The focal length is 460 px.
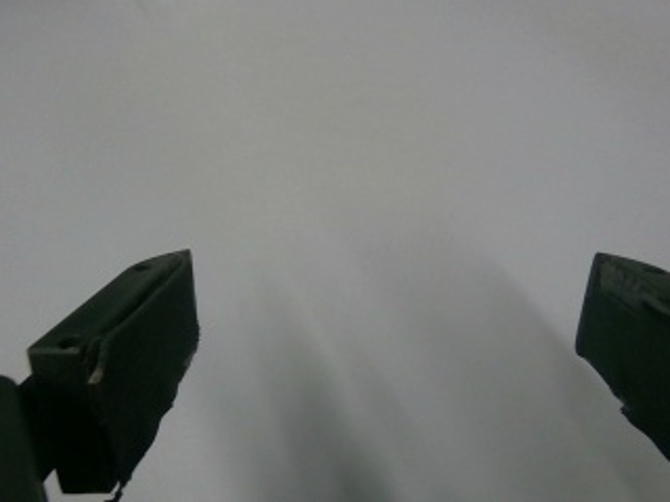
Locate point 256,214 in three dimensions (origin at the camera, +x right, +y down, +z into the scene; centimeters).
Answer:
(-3.5, -1.7, 20.7)

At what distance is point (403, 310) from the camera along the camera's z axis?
17.5 centimetres

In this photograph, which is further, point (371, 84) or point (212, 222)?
point (371, 84)

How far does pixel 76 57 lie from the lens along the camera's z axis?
0.955 feet

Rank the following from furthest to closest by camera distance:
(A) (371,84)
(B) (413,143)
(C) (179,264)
(A) (371,84), (B) (413,143), (C) (179,264)

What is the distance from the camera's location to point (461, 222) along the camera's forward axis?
198 millimetres

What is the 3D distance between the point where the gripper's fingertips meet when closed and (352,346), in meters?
0.063

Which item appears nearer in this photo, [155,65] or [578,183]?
[578,183]

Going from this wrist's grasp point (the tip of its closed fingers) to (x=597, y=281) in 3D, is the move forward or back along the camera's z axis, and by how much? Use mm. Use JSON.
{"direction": "back", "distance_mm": 26}

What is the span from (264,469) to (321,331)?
0.051 m

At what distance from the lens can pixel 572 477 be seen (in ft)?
0.455

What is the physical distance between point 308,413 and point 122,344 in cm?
9.9

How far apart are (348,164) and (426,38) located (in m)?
0.119

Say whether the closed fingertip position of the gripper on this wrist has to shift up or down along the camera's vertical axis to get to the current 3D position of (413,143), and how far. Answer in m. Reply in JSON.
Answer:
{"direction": "up", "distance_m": 0.061}

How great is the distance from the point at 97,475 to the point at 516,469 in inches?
4.86

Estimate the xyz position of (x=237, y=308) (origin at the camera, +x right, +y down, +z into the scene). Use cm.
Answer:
(-3.8, 2.3, 18.0)

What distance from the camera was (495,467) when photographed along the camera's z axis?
0.142 meters

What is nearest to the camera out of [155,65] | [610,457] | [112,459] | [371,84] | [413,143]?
[112,459]

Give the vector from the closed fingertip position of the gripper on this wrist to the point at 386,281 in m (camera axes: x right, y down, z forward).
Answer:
(0.010, 0.006, 0.071)

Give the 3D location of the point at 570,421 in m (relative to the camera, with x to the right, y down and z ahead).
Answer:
(0.078, 0.056, 0.148)

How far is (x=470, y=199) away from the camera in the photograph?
0.205m

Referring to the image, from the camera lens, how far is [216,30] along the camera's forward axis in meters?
0.300

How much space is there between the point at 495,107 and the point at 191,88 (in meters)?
0.171

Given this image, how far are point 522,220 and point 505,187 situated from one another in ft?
0.066

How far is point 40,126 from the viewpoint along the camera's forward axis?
0.252 meters

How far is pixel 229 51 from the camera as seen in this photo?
0.284 meters

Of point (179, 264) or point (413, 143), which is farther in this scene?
point (413, 143)
